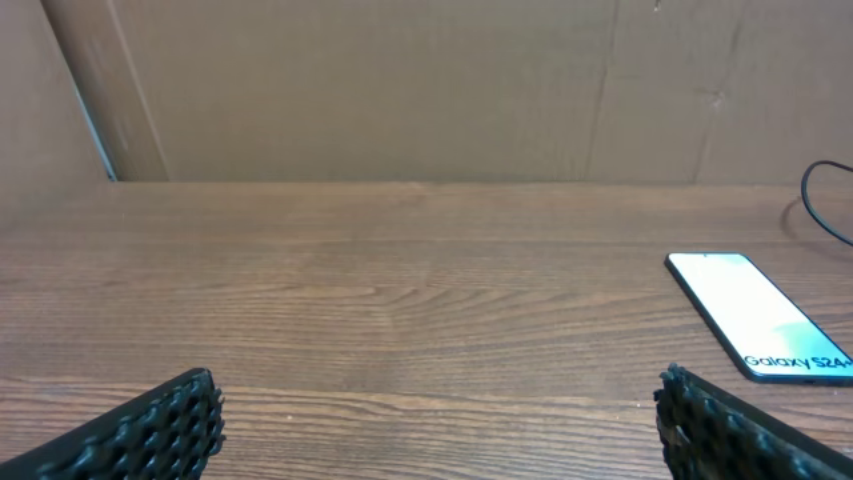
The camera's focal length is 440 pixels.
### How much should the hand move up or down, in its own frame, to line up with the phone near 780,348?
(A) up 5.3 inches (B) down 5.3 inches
(B)

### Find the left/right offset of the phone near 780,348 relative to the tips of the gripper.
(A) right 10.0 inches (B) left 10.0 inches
(A)

